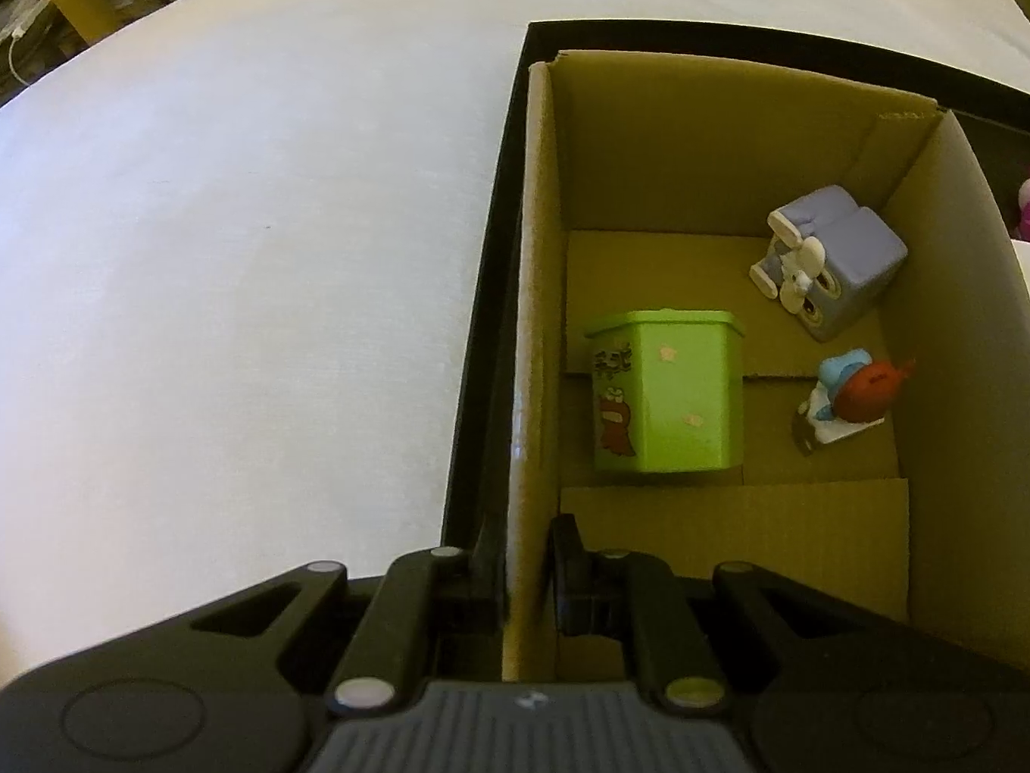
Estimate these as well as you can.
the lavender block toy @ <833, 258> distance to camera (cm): 17.7
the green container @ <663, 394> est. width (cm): 4.8
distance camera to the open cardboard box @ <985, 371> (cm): 14.0
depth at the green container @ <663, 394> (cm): 16.4
